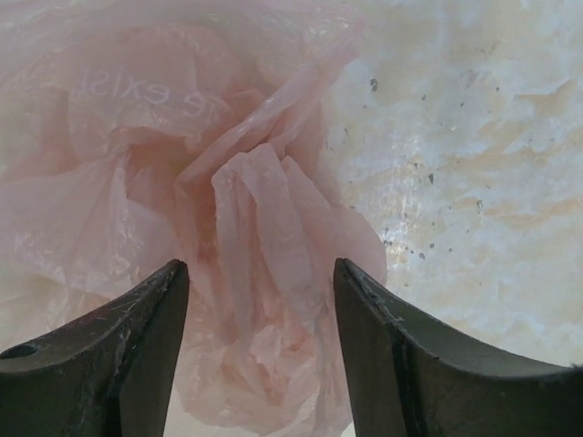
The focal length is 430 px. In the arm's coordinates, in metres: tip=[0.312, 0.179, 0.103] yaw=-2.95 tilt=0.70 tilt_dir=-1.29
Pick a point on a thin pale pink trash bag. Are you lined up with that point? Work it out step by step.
Thin pale pink trash bag: at (148, 74)
Going straight down, the gripper lands at: (261, 264)
Gap right in the picture ≈ -0.046 m
Gap up in the picture ≈ 0.067 m
Picture right, in the arm's axes = (cos(yaw), sin(yaw)) = (cos(-2.95), sin(-2.95)) = (-0.982, -0.190)
Picture up, in the arm's axes = (-sin(yaw), cos(yaw)) = (0.190, -0.982)
Move = gap right × picture right + gap up × picture up = -0.046 × (-0.982, -0.190) + 0.067 × (0.190, -0.982) = (0.058, -0.057) m
Goal = tip + move = (0.312, 0.179) + (0.058, -0.057) = (0.370, 0.122) m
Distance to move = √(0.058² + (-0.057)²) = 0.081 m
Lined up (within 0.02 m)? 0.081 ≥ 0.02, so no
